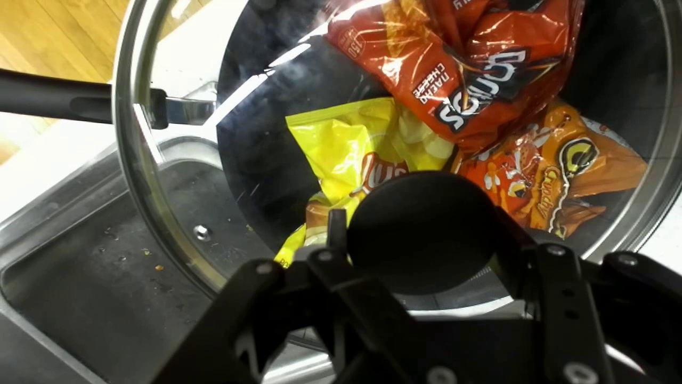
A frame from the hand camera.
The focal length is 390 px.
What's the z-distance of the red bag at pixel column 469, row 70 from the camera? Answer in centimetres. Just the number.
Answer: 22.6
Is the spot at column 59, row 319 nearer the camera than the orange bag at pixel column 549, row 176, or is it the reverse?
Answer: orange bag at pixel column 549, row 176
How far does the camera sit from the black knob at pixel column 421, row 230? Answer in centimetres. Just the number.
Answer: 14.8
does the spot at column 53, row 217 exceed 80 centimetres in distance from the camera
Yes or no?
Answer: no
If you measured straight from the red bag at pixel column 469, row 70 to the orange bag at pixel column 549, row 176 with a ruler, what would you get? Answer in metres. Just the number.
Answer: 0.086
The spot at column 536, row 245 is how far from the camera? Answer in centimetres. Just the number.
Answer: 13.1
